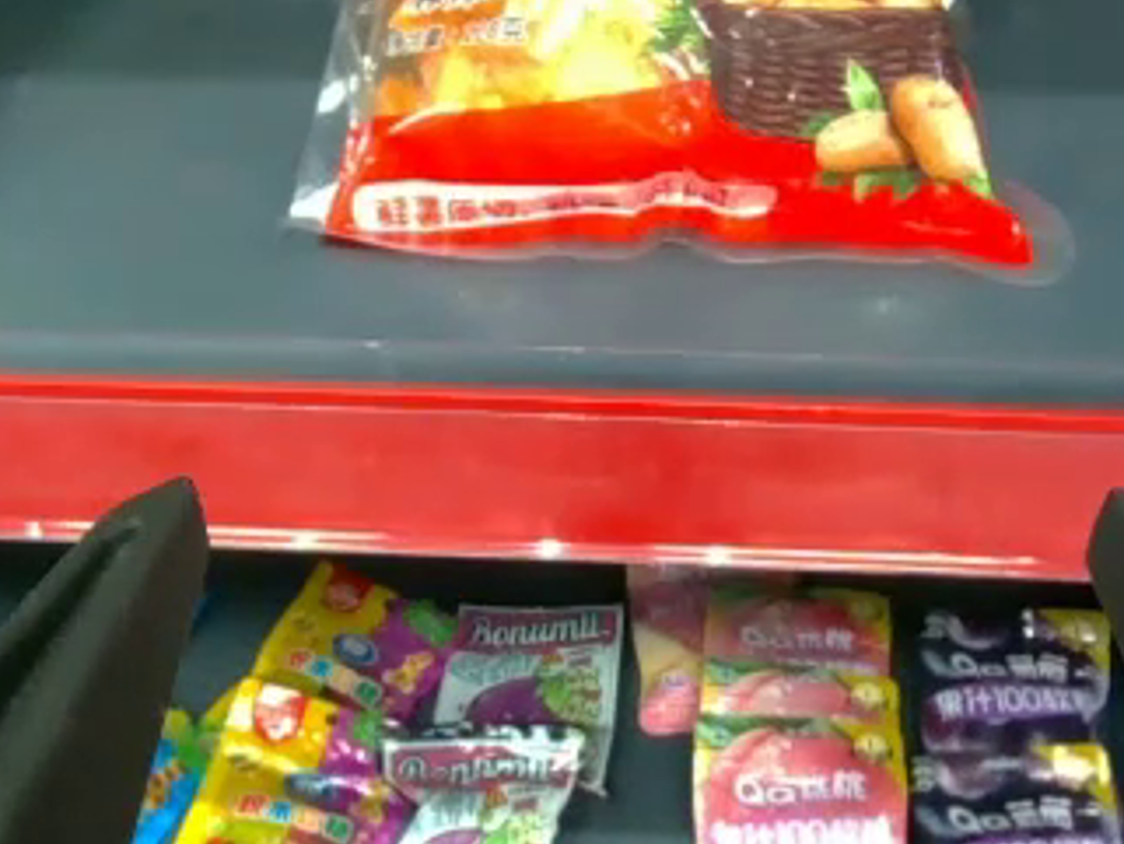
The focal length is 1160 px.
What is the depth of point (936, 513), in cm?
26.8
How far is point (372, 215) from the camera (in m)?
0.30
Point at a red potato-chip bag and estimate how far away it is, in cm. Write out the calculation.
Position in the image: (614, 85)
Edge pixels: (327, 82), (971, 98)
Size in pixels = √((971 − 327)² + (98 − 82)²) = 644 px
Real size ≈ 16.3 cm
Distance from the camera = focal length × real size ÷ size in pixels = 1160 × 16.3 ÷ 644 = 29.4 cm
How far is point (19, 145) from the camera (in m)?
0.34
